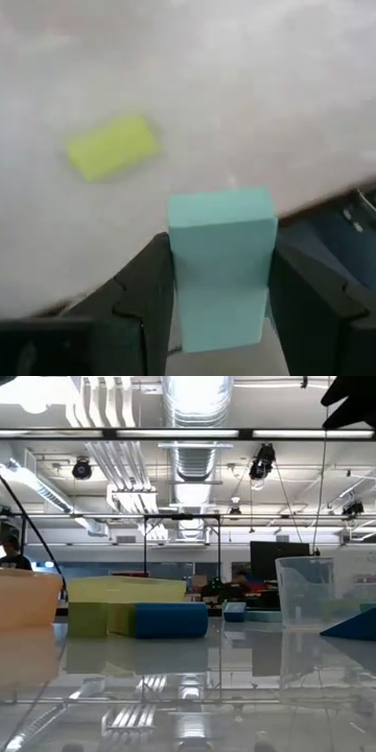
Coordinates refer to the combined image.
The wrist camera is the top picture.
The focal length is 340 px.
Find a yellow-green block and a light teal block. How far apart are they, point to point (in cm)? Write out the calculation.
Yellow-green block: pixel (114, 146), depth: about 25.4 cm
Light teal block: pixel (220, 226), depth: about 8.9 cm
Offset in the image plane: about 7.7 cm
Depth offset = 25.4 - 8.9 = 16.5 cm
Distance = sqrt(offset in the image plane^2 + depth offset^2) = sqrt(7.7^2 + 16.5^2) = 18.2 cm
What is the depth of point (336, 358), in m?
0.06
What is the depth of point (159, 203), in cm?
31.2
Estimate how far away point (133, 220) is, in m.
0.32
